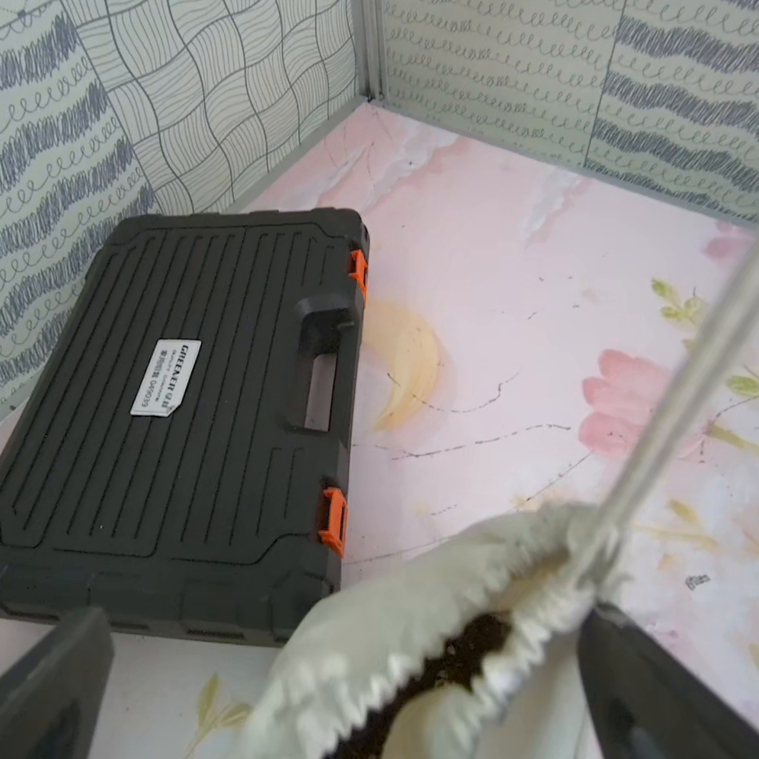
Q1. How far across, left or right, is the black ribbed tool case at 163,504 from the jaws? Report lengths in centimetres. Number only. Positive means left.
A1. 12.7

Q2. Tell me the along-axis distance from the gripper's tips to the black ribbed tool case at 163,504. Report lengths in centimetres. Number only.
A2. 21.4

